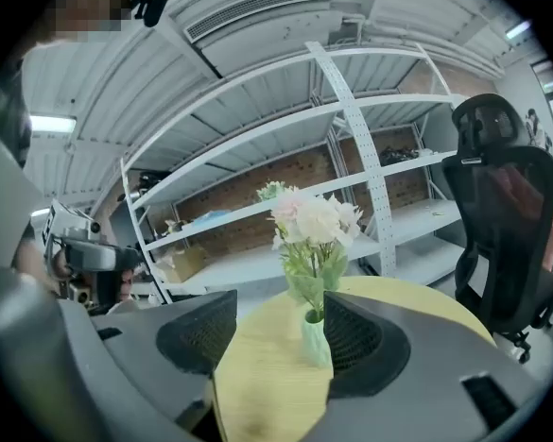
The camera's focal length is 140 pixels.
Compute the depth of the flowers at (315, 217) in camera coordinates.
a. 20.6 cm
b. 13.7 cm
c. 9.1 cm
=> b
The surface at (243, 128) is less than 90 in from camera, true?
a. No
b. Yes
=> b
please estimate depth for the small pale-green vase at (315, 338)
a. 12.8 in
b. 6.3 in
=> b
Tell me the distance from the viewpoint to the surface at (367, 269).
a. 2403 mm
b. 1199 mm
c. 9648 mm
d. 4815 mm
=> b
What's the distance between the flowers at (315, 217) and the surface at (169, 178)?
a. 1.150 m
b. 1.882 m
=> a
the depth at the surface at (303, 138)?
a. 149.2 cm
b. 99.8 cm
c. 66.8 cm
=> b
